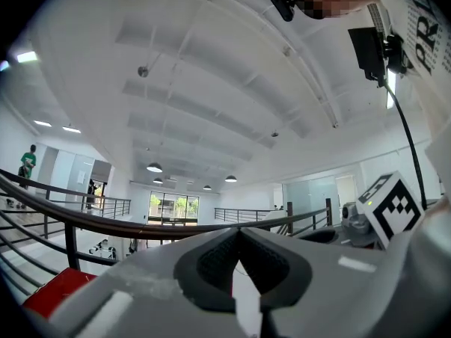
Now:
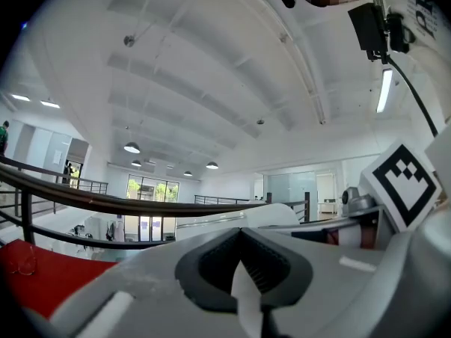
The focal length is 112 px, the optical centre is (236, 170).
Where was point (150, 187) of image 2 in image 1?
[170, 201]
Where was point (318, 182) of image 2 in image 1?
[339, 185]
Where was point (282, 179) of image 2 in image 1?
[301, 186]
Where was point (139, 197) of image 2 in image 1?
[160, 212]
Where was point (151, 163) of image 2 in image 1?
[172, 180]
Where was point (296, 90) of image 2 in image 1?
[305, 98]
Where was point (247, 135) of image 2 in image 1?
[262, 147]
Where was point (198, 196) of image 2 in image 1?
[218, 209]
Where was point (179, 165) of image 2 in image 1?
[199, 180]
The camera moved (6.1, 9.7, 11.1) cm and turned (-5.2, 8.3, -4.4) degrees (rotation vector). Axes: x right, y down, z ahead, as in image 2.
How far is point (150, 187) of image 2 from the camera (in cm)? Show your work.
In image 1: (170, 201)
Lens distortion: too large to triangulate
Depth by eye ≈ 525.1 cm
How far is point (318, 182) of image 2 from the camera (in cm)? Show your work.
In image 1: (339, 185)
Lens distortion: too large to triangulate
Depth by eye ≈ 437.3 cm
